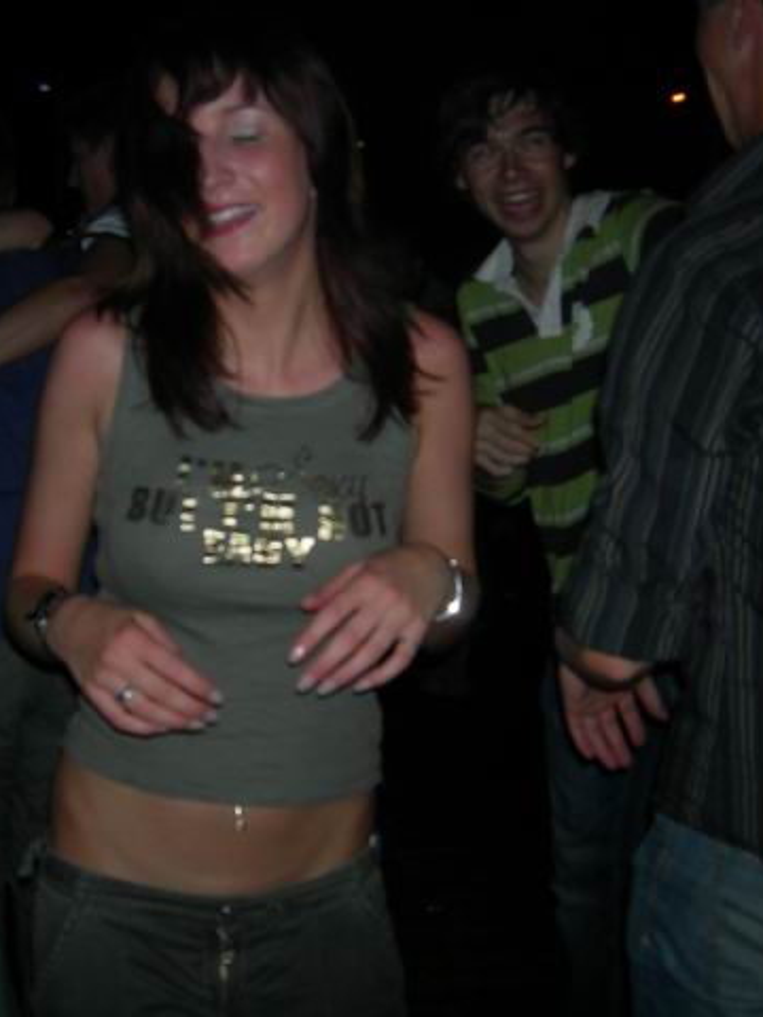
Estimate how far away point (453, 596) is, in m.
1.164
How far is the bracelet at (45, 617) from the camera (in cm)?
117.0
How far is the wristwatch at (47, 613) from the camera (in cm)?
117.0
